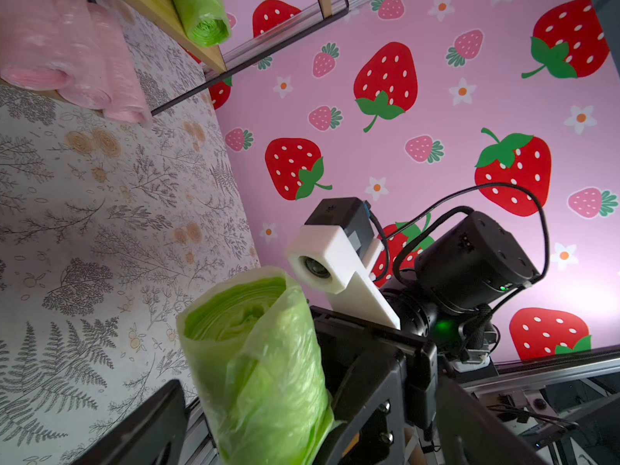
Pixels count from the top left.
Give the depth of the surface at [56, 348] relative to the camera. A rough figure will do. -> roughly 25 cm
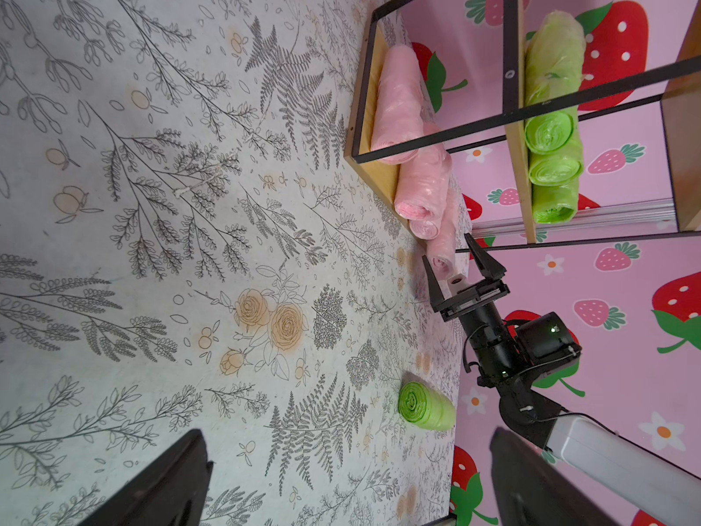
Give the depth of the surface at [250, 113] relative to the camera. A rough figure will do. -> roughly 23 cm
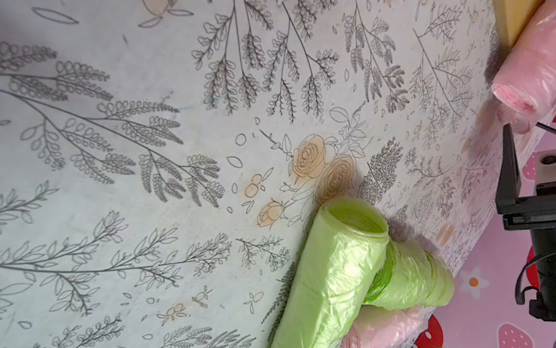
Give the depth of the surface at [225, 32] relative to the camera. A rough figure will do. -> roughly 15 cm
